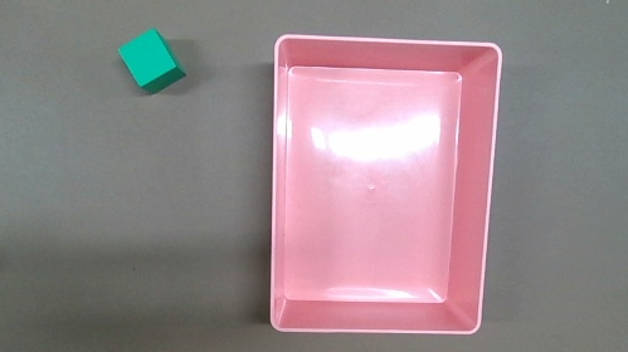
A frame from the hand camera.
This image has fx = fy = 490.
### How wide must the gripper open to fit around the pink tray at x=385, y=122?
25.4 centimeters.

